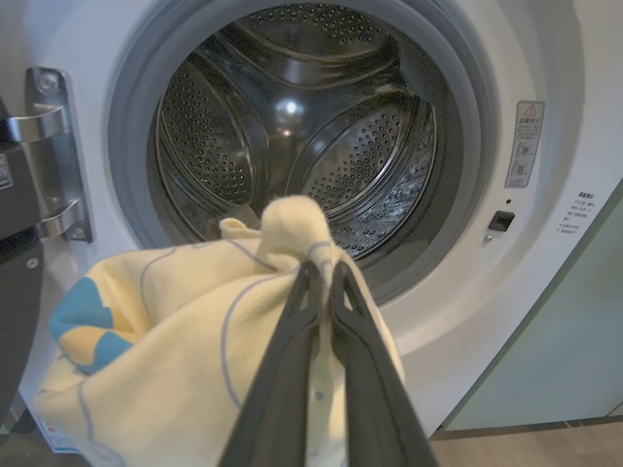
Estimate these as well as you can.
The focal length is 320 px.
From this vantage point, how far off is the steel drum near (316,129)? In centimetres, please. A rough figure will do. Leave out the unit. 58
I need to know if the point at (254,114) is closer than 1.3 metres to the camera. yes
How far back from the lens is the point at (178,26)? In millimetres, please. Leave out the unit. 211
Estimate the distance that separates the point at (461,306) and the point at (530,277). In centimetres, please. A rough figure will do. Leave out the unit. 8
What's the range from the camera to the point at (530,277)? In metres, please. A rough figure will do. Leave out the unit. 0.35
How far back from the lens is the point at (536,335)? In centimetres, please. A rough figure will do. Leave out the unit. 41
